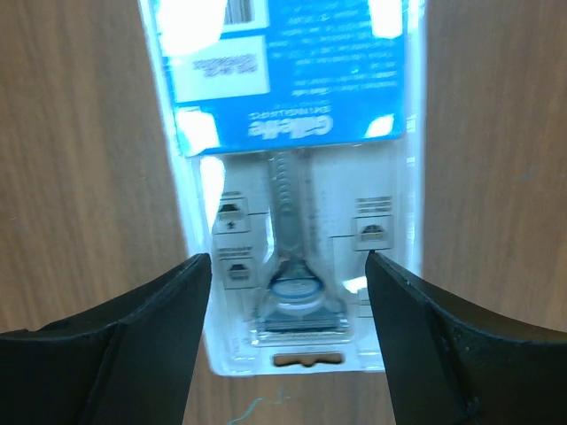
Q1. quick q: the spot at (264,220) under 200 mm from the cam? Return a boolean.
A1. True

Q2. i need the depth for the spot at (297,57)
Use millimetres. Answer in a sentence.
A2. The spot at (297,57) lies at roughly 113 mm from the camera.

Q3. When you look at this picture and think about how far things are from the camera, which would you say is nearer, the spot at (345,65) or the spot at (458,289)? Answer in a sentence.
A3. In this photo, of the spot at (345,65) and the spot at (458,289), the one closer to the camera is the spot at (345,65).

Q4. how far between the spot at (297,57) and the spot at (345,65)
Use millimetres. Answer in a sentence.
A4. The actual distance between the spot at (297,57) and the spot at (345,65) is close to 16 mm.

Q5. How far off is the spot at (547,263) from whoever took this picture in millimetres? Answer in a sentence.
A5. By my estimate, the spot at (547,263) is 157 mm from the camera.

